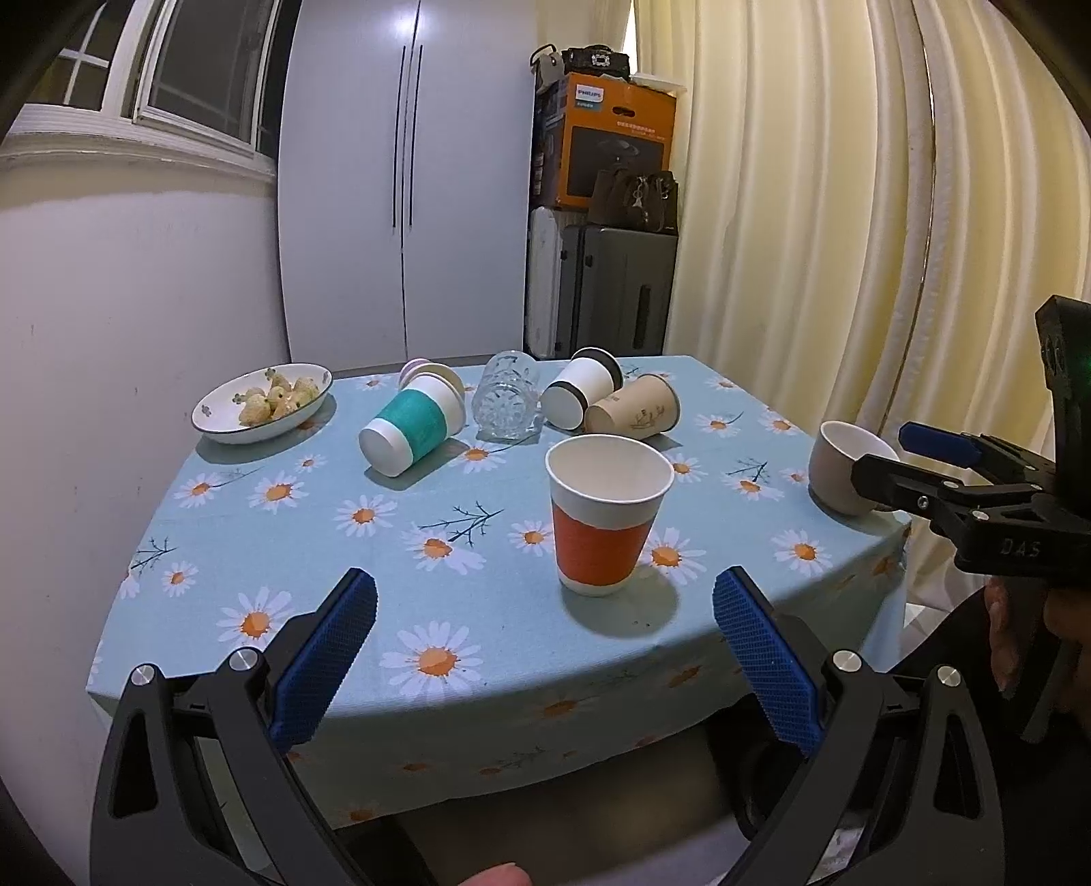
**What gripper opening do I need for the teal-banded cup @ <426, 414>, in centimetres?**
6.1 centimeters

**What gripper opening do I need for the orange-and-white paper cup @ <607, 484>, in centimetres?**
6.2 centimeters

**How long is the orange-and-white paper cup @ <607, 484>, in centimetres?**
10.0 centimeters

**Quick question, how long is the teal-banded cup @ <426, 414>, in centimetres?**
10.9 centimeters

